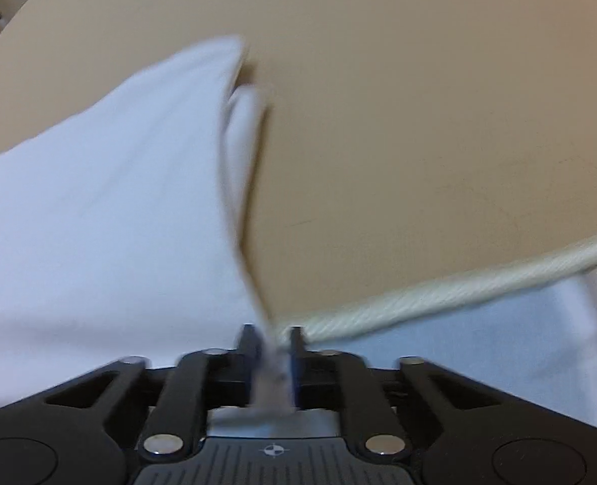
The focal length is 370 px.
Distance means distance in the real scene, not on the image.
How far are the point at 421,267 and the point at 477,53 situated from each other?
19.0 centimetres

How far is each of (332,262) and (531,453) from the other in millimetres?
151

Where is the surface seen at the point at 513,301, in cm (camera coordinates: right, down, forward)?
(10.8, 2.9, 16.6)

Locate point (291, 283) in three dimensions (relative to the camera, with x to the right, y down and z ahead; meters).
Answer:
(-0.003, 0.021, 0.194)

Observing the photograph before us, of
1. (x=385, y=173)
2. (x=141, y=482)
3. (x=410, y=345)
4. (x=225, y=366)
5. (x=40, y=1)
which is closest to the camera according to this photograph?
(x=141, y=482)

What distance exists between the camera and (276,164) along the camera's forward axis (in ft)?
0.77

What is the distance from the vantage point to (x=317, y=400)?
93 millimetres

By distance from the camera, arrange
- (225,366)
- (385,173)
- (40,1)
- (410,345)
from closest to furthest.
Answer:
(225,366)
(410,345)
(385,173)
(40,1)

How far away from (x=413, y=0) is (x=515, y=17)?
101mm

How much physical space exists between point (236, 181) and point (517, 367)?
0.18 metres

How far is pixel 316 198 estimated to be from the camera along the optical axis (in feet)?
0.71

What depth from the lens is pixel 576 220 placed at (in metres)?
0.17

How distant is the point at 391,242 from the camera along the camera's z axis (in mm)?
194

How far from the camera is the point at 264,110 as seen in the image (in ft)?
0.84

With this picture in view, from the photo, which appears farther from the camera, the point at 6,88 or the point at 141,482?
the point at 6,88

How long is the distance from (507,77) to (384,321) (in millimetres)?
203

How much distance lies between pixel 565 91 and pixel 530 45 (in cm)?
6.0

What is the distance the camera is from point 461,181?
0.658ft

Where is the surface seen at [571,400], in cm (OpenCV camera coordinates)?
(13.5, 7.6, 13.6)

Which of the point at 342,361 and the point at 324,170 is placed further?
the point at 324,170

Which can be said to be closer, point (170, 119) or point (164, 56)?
point (170, 119)

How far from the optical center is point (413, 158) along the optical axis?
21.4cm

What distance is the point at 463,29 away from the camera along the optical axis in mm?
262
